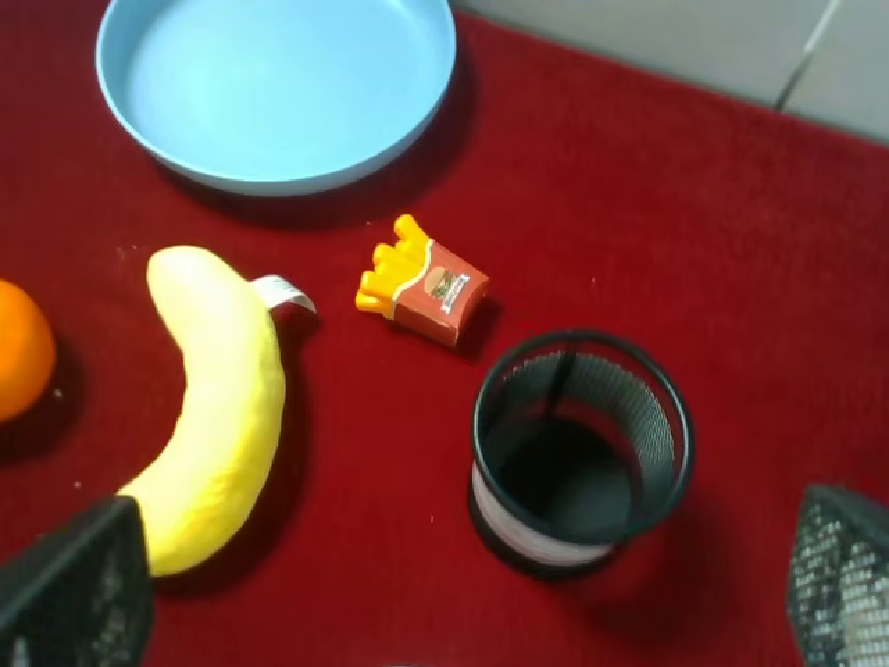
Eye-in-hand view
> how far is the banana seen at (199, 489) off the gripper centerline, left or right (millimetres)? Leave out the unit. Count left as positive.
+110
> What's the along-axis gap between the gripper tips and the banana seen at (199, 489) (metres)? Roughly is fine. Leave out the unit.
0.22
